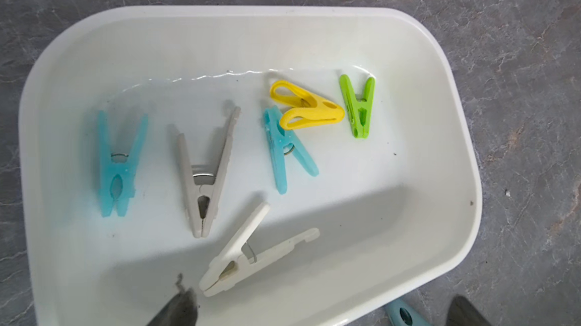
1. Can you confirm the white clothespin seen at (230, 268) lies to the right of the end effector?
no
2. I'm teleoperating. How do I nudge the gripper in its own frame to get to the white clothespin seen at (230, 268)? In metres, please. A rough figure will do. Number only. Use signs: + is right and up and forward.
(-0.05, -0.08, 0.08)
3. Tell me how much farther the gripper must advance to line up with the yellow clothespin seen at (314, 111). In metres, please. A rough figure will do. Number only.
0.15
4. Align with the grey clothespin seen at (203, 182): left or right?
left
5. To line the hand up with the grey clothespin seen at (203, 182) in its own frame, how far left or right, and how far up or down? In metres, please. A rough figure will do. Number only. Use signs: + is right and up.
(-0.07, -0.04)
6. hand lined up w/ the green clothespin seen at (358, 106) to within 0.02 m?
no
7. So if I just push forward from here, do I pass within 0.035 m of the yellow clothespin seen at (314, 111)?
yes
